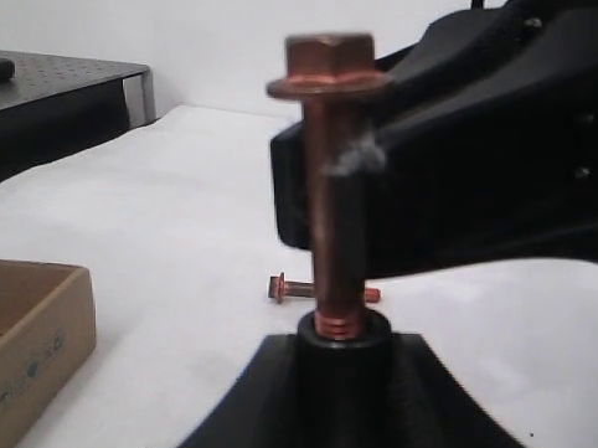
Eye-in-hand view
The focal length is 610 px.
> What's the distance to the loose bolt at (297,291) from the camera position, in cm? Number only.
40.5
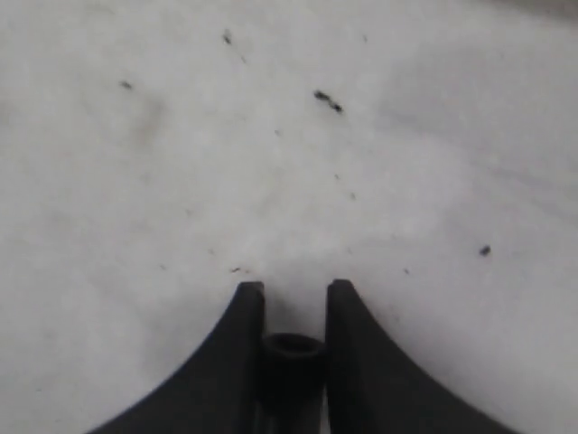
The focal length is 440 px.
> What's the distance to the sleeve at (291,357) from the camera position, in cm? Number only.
10.0
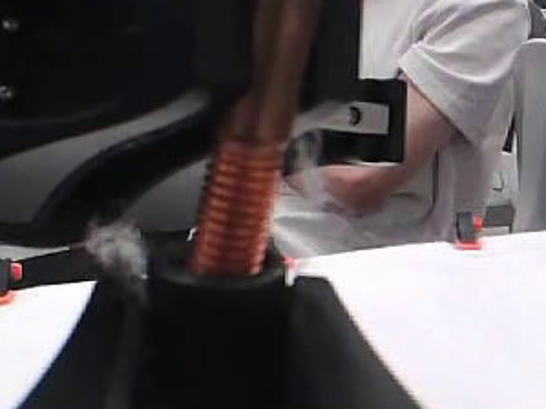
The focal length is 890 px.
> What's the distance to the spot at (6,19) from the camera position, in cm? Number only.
14.6
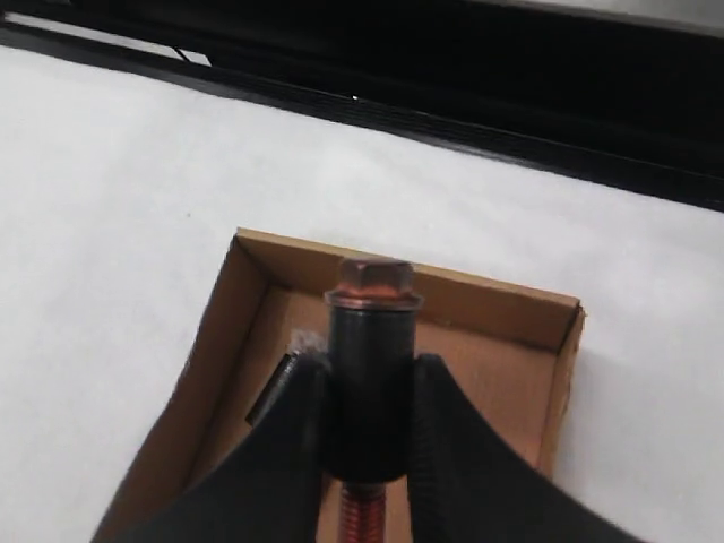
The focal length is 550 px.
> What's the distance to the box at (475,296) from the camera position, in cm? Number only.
23.8
